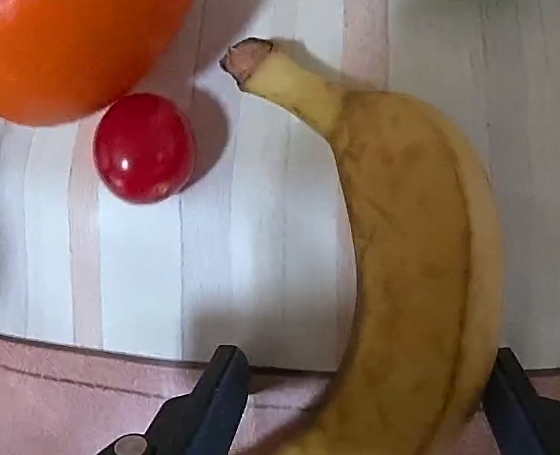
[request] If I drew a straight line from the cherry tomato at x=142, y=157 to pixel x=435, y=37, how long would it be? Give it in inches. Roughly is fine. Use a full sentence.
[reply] The actual distance between the cherry tomato at x=142, y=157 and pixel x=435, y=37 is close to 3 in.
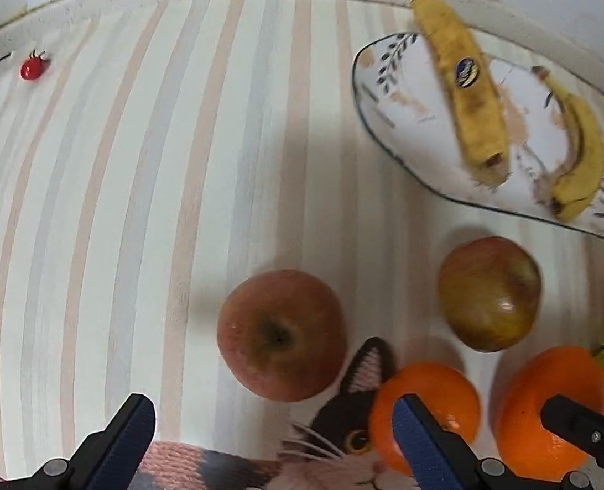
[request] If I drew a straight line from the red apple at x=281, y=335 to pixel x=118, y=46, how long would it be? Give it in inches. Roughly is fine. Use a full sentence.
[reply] The actual distance between the red apple at x=281, y=335 and pixel x=118, y=46 is close to 12 in.
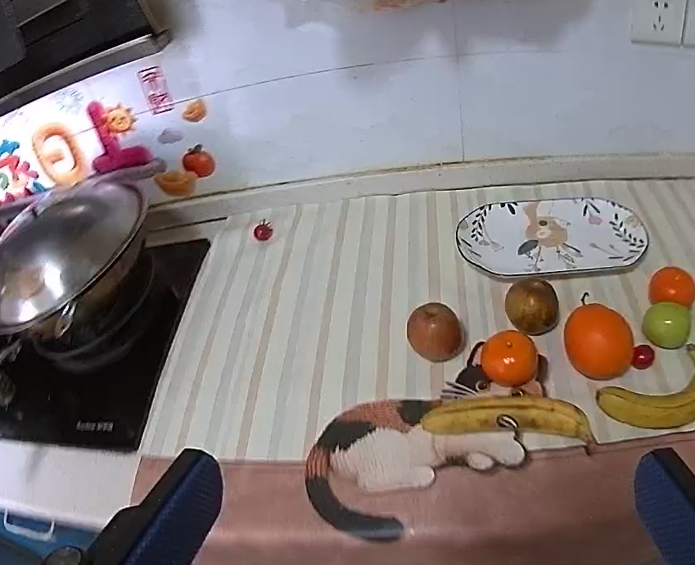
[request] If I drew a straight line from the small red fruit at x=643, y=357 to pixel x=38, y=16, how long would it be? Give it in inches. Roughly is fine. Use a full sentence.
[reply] The actual distance between the small red fruit at x=643, y=357 and pixel x=38, y=16 is close to 37 in.
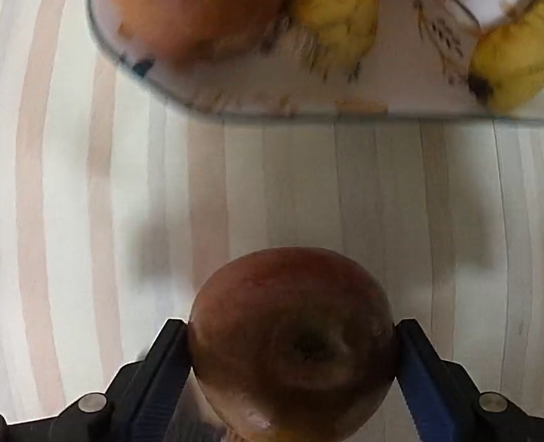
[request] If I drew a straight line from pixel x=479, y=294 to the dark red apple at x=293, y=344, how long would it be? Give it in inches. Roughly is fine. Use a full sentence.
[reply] The actual distance between pixel x=479, y=294 and the dark red apple at x=293, y=344 is close to 4 in.
